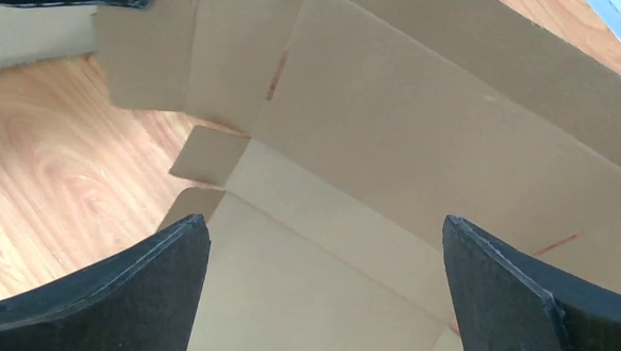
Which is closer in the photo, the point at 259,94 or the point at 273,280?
the point at 259,94

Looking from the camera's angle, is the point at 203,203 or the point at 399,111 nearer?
the point at 399,111

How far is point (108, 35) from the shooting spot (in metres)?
0.298

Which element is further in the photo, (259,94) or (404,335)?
(404,335)

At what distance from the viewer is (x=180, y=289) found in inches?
4.83

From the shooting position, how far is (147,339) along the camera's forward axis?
0.102m

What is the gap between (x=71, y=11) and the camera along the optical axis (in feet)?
1.479

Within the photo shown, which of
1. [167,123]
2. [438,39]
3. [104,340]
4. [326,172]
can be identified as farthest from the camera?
[167,123]

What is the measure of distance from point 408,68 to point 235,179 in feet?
0.706

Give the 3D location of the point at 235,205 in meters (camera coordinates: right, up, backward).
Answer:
(-0.072, -0.029, -0.442)

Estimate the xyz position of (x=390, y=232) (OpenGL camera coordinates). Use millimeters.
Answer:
(79, -56, -446)

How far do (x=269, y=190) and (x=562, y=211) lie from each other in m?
0.249

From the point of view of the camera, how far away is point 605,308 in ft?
0.234

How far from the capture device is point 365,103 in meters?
0.320

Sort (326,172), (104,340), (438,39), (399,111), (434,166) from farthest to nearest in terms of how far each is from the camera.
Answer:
(326,172) → (434,166) → (399,111) → (438,39) → (104,340)

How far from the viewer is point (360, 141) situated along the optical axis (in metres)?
0.357

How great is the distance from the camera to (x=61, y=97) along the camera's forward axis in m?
0.447

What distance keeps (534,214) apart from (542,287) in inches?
10.35

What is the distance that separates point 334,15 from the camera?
0.270 meters

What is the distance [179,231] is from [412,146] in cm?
23.9

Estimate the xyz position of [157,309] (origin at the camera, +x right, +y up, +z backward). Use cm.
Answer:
(-3.6, -3.1, -10.7)

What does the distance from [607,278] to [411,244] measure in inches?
6.98

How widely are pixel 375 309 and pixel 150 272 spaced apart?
0.367 meters
